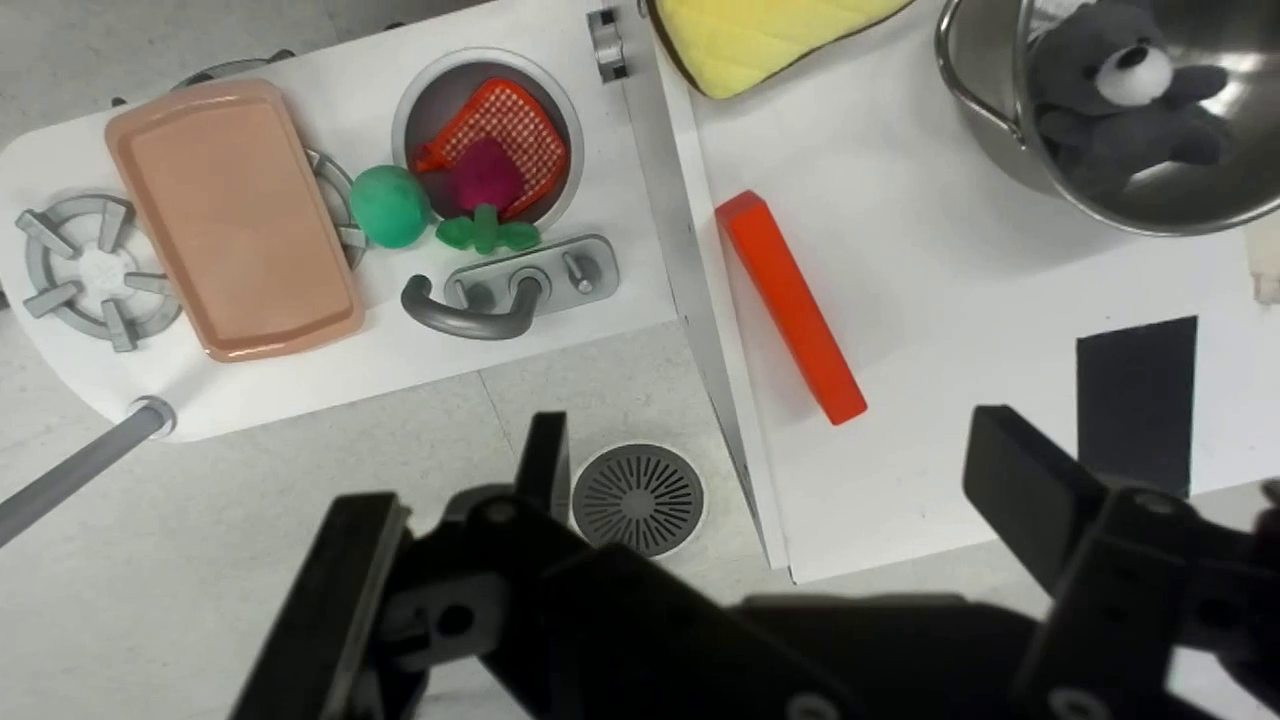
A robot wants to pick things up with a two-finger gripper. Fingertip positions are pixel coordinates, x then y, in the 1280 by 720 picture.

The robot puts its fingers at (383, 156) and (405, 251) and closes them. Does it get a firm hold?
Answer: No

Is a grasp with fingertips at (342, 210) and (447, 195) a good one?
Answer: Yes

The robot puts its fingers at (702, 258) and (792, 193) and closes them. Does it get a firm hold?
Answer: Yes

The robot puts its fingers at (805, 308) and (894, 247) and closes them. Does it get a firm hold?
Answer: No

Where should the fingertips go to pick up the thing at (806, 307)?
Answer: [[744, 329], [829, 282]]

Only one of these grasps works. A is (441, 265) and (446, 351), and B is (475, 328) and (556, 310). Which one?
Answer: A

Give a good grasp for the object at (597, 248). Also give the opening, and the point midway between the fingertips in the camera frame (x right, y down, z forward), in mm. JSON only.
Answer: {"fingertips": [[438, 270], [450, 348]], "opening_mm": 59, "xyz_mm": [-142, -36, 538]}

